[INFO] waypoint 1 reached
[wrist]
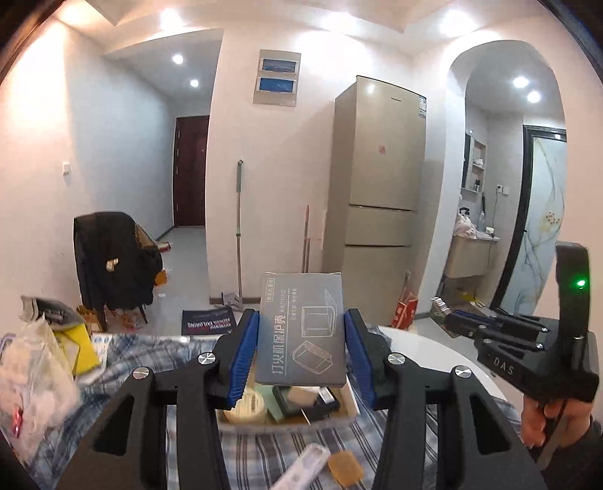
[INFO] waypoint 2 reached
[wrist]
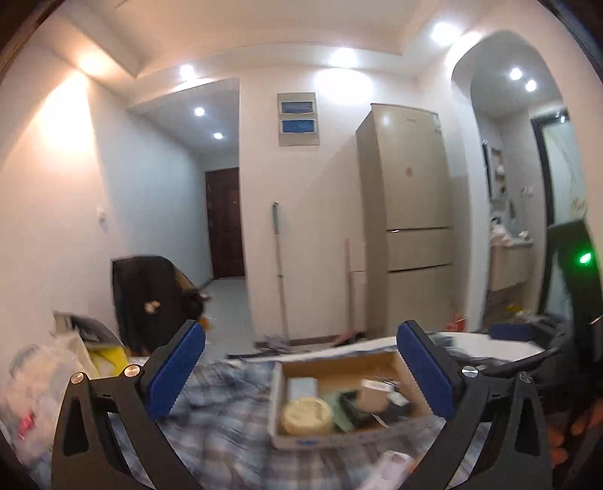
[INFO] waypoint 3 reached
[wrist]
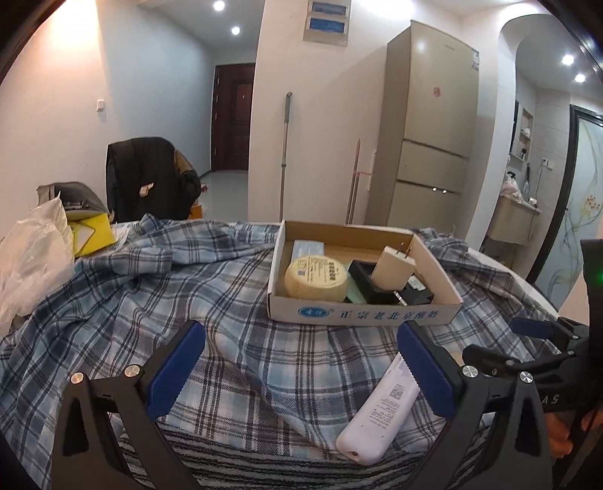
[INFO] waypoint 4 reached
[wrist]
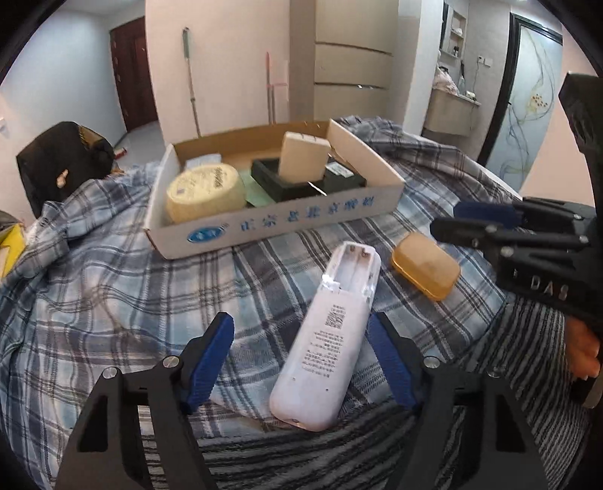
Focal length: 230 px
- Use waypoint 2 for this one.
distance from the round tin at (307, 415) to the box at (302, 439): 0.04 meters
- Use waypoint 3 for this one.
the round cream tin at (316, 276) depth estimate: 0.25 meters
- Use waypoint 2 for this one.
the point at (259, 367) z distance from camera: 0.45 meters
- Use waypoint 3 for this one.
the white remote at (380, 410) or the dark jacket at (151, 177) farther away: The dark jacket
